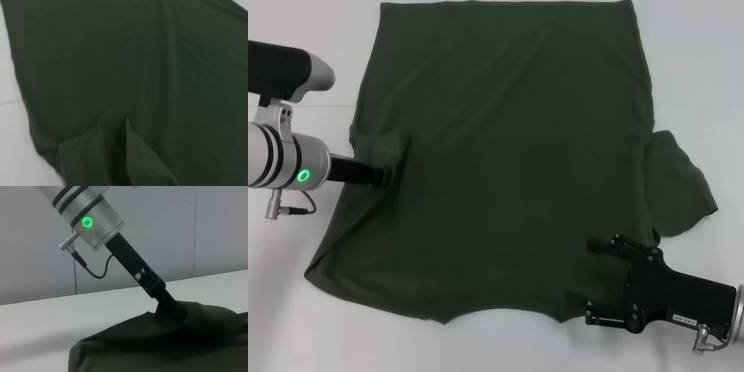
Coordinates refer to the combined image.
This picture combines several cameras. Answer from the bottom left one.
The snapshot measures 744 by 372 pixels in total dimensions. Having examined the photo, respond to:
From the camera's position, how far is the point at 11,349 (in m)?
0.534

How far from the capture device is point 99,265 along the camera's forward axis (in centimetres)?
92.1

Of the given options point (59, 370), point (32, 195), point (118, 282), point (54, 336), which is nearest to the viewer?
point (59, 370)

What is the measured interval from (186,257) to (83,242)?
0.335 m

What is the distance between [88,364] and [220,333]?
22.1cm

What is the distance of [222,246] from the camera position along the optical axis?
42.33 inches

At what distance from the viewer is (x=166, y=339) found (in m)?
0.528

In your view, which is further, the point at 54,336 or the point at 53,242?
the point at 53,242

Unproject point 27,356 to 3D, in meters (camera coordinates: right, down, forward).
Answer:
(-0.145, 0.117, 0.506)

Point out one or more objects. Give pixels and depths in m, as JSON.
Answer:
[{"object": "undecorated pale panelled wall", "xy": [227, 201], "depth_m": 1.045}]

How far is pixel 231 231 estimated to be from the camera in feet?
3.531

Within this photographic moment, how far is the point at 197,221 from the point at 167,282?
0.226 metres

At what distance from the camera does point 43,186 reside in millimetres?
487

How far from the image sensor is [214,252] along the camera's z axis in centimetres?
106.9

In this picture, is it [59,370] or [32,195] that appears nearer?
[59,370]

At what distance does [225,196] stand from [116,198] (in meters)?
0.363

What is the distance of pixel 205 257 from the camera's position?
106.1cm

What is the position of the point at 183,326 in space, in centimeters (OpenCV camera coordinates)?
(9.4, 7.4, 53.0)
